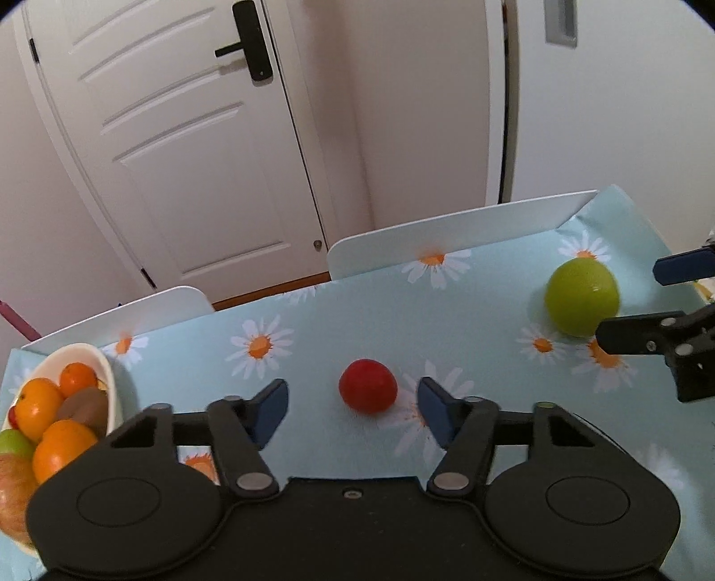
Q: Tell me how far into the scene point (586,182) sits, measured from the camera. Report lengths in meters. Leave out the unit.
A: 0.331
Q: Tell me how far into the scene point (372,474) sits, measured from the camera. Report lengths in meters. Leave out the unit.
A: 0.171
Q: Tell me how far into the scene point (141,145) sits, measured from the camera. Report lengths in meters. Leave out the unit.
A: 0.845
